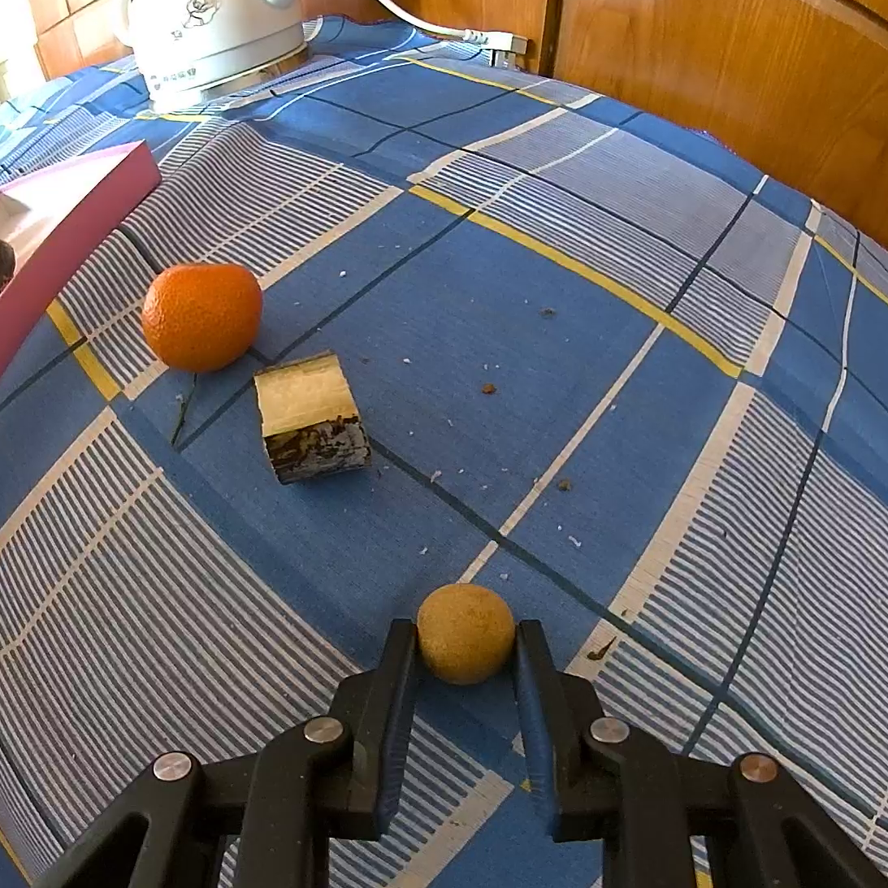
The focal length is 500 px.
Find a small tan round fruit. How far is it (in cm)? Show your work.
Pixel: (463, 621)
Endpoints: (465, 584), (465, 684)
Size in pixels = 684 - 584 = 100 px
Actual size: about 2.3 cm
Distance = focal length * actual size / size in pixels = 500 * 2.3 / 100 = 11.5 cm
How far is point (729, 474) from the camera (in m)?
0.147
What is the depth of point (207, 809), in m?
0.061
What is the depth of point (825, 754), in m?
0.111
